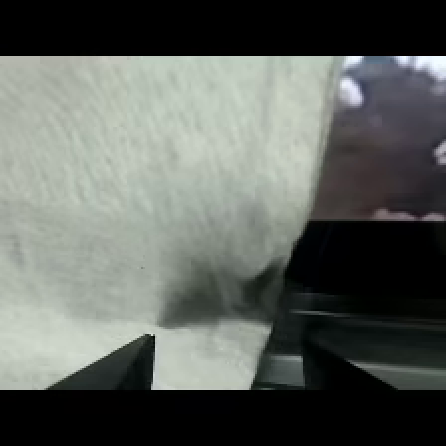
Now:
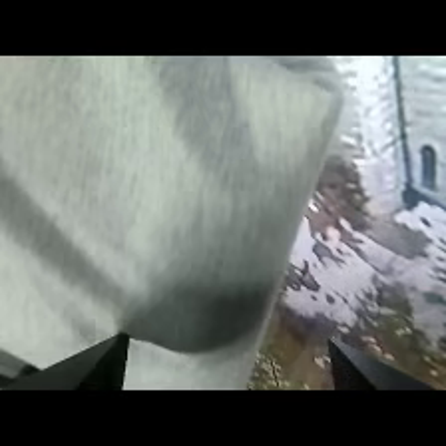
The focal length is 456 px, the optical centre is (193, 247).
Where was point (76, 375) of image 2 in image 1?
on the gripper
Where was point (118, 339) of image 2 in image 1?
on the gripper
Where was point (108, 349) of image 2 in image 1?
on the gripper
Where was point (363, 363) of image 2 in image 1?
on the gripper
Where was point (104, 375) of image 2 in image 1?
on the gripper
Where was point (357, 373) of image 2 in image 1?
on the gripper
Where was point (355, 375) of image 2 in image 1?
on the gripper
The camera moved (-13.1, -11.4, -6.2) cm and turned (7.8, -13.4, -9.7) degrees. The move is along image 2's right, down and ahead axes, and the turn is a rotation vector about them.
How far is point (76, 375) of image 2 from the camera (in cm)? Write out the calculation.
In image 1: it moves with the camera, so can't triangulate
Depth ≈ 13.0 cm
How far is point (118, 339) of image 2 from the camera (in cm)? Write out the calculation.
In image 1: it moves with the camera, so can't triangulate
Depth ≈ 17.7 cm
